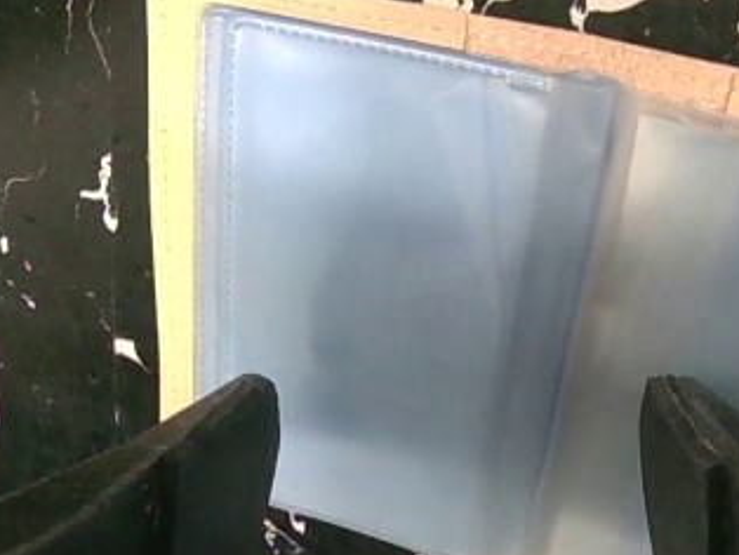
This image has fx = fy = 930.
1. Let me know the depth of the spot at (361, 520). [millimeters] Just the number.
180
2. What is the true 3D distance from the spot at (516, 325) to the spot at (542, 466) in millimeters? Just the number.
29
3. So how far away from us is the spot at (728, 466) in this picture in millimeters? Just the number.
96
4. If I drew a straight line from the spot at (728, 466) to the spot at (121, 525), how long would it be in millimeters? Just the number.
62
5. how far the spot at (422, 156) from the spot at (523, 90)
[millimeters] Just the number.
20
6. What's the depth of the spot at (542, 466) in this frame in millimeters? Just the number.
162
7. What's the z-distance of the spot at (523, 90) from the camera in millimeters? Just the number.
137
8. What's farther from the viewpoint: the spot at (121, 525) or the spot at (422, 156)?
spot at (422, 156)
